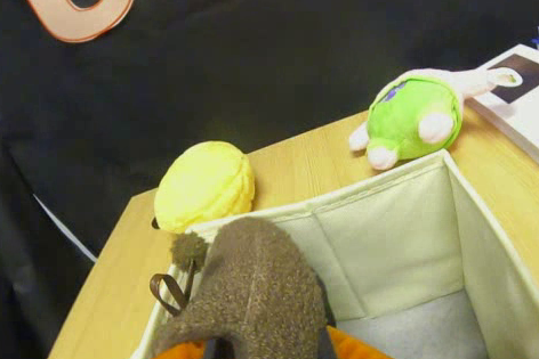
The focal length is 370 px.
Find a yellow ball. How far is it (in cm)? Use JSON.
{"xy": [204, 193], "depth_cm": 48.9}
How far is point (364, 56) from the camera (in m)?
0.66
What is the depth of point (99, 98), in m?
0.76
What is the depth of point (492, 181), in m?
0.38
